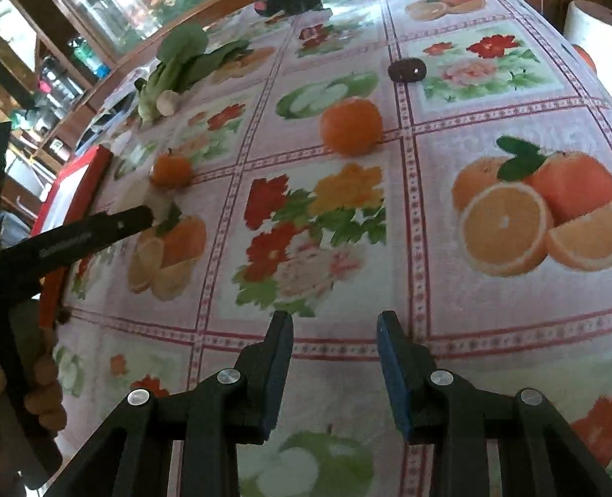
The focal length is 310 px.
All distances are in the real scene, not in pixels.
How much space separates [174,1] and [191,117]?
1.20 meters

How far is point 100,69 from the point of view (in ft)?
3.61

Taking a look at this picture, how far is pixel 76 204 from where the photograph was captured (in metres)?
0.30

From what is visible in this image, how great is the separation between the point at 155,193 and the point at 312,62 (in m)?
0.18

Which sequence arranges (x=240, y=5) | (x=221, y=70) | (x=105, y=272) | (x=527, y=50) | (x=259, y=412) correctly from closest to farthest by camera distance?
(x=259, y=412) → (x=527, y=50) → (x=105, y=272) → (x=221, y=70) → (x=240, y=5)

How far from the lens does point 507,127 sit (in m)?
0.13

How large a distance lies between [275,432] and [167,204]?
189 millimetres

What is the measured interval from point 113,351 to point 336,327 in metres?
0.18

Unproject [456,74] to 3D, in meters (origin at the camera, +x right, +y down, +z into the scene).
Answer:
(0.100, -0.119, 0.165)

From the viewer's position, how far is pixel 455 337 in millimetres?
110

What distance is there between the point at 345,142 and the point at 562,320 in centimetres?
14.2

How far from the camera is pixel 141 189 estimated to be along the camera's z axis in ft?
0.71

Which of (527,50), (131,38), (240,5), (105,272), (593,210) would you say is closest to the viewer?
(593,210)

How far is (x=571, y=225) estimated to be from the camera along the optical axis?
9.7cm

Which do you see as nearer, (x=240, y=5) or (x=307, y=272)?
(x=307, y=272)

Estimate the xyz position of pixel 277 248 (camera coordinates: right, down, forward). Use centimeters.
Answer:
(-1.6, 0.0, 17.2)

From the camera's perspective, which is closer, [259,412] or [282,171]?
[259,412]

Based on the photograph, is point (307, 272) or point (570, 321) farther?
point (307, 272)

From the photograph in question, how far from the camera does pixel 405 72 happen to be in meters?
0.17

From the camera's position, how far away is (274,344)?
9.7 centimetres

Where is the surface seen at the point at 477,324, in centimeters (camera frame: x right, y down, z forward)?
(6.9, 3.2, 10.7)

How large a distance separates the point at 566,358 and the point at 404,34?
10.73 inches

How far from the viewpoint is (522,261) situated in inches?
4.18
